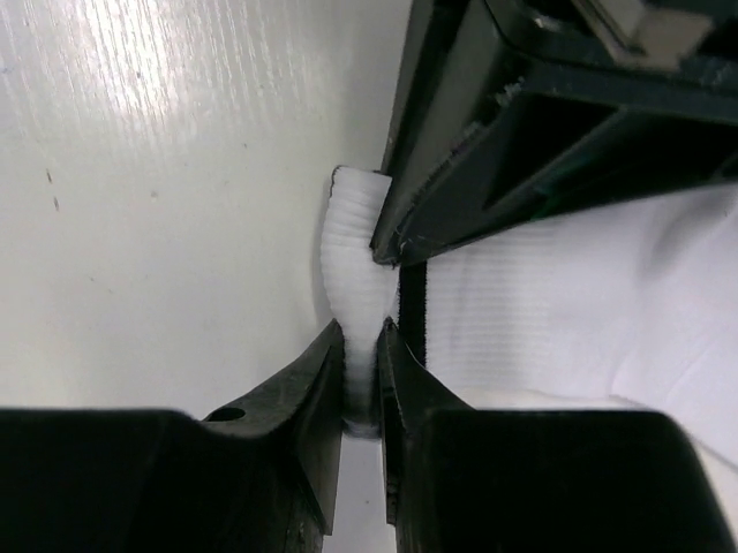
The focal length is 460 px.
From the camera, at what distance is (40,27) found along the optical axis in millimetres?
123

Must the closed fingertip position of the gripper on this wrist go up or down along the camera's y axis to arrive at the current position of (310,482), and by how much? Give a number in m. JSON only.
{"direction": "down", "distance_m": 0.017}

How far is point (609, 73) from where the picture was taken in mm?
67

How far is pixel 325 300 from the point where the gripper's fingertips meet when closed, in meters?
0.017

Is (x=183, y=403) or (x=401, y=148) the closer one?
(x=401, y=148)

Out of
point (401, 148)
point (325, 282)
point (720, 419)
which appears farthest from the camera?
point (720, 419)

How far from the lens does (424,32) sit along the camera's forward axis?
9.8 centimetres

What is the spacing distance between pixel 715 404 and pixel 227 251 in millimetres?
217

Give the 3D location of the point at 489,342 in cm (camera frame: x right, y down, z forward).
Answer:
(4.1, 2.5, 16.7)

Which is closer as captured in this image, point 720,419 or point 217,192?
point 217,192

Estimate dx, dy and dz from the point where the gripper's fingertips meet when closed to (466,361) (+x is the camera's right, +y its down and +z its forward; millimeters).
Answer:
(38, 14, 18)

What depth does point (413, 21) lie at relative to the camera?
0.356 ft

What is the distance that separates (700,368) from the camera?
192 mm

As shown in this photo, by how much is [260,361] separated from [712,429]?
202 millimetres

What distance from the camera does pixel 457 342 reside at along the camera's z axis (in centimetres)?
16.5

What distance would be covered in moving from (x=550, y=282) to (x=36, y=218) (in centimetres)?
16.9

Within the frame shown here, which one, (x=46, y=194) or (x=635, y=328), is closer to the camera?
(x=46, y=194)

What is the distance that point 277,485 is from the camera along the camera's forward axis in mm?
57

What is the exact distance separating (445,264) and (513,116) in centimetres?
7.2

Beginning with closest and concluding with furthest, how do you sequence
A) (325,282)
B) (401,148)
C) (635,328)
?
(401,148) → (325,282) → (635,328)

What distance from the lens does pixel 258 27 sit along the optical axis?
13.3cm

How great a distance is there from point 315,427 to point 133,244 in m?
0.094

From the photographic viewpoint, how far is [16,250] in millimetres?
133

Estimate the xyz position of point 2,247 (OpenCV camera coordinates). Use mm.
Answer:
(-110, -8, 132)

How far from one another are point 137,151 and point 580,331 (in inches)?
6.49

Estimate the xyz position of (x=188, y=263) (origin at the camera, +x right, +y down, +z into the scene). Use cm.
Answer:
(-6.0, -0.3, 14.3)

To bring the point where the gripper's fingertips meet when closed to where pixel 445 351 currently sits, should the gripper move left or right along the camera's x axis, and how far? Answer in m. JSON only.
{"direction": "right", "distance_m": 0.030}
